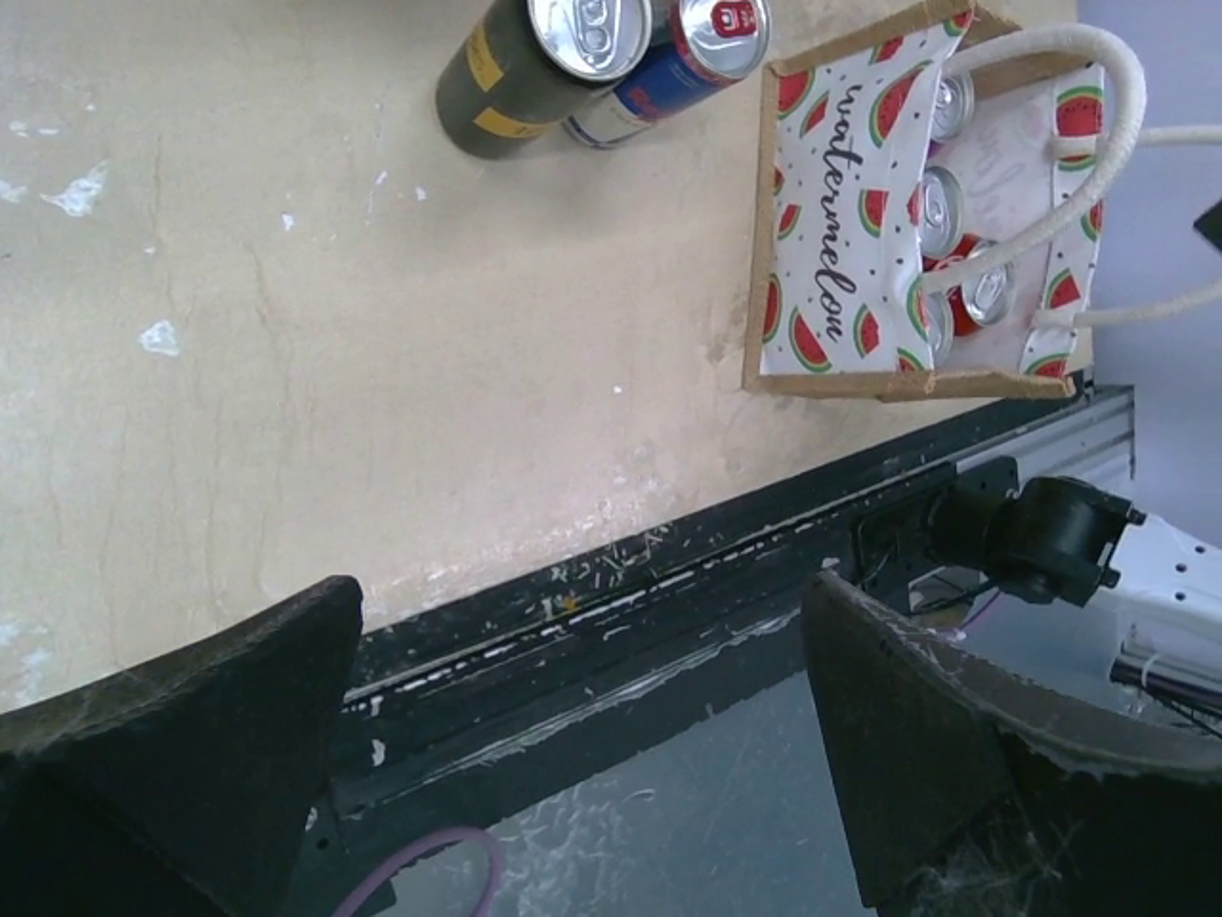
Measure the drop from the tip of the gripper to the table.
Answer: The drop is 294 millimetres.
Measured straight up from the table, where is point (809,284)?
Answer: Its height is 62 millimetres.
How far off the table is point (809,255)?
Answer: It's 60 millimetres up.
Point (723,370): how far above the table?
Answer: It's 0 millimetres up.
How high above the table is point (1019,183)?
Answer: Its height is 105 millimetres.
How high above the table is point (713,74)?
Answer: Its height is 134 millimetres.
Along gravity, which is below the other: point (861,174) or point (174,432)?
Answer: Point (174,432) is lower.
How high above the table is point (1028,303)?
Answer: Its height is 118 millimetres.
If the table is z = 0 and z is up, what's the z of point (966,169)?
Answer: Its height is 70 millimetres.
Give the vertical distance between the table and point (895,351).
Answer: It's 132 millimetres up.
